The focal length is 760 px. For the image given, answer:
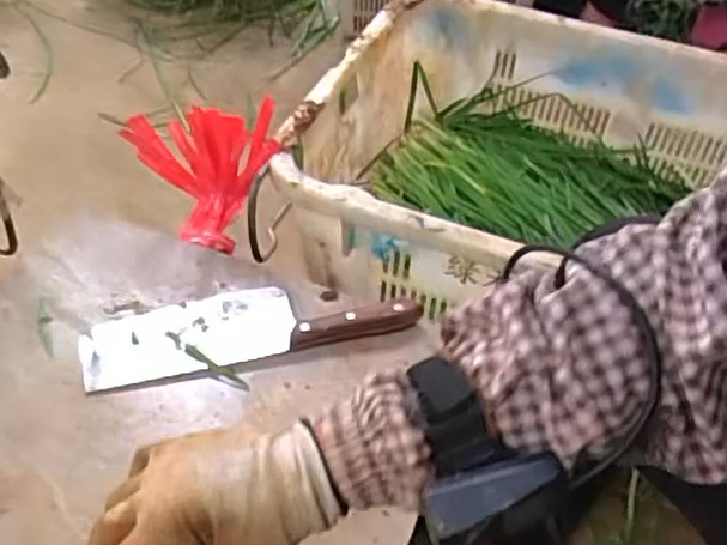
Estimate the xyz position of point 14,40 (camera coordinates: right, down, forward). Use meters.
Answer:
(-0.689, -0.459, 1.497)

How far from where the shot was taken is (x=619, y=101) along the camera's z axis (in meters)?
1.020

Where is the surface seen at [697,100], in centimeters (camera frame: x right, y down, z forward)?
(42.3, -21.8, 95.5)

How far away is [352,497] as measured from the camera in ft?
1.266

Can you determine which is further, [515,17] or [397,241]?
[515,17]

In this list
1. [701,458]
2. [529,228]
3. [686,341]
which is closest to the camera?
[686,341]

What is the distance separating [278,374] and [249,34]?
1.184 m

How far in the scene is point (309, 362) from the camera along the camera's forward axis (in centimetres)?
63.9

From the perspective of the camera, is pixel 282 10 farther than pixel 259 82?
Yes

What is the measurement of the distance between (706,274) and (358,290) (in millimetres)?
500

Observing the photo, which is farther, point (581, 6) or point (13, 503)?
point (581, 6)

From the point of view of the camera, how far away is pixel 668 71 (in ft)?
3.088

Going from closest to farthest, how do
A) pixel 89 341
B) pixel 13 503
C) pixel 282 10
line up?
1. pixel 13 503
2. pixel 89 341
3. pixel 282 10

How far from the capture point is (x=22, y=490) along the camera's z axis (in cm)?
54.2

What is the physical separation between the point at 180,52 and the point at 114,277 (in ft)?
3.215

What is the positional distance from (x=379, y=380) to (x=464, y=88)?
77.2 centimetres

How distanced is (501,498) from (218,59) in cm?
134.9

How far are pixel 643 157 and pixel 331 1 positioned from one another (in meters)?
0.941

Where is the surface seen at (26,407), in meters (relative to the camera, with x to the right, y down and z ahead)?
(-0.262, 0.106, 0.591)

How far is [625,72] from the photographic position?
3.252 ft

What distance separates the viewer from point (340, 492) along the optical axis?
388mm

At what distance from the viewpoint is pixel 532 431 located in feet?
1.244

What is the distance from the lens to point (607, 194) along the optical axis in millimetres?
1029
